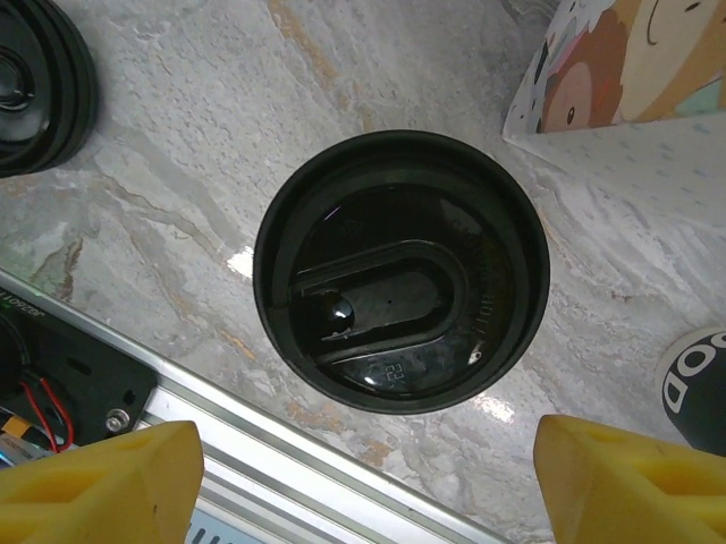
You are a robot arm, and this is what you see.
Can you tell whether the black-lidded dark cup seen at [402, 263] is broader than 210 millimeters? Return a boolean.
False
What's the distance to the black-lidded dark cup seen at [402, 263] from the camera position? (Unit: millimetres) Tell me briefly.
About 118 millimeters.
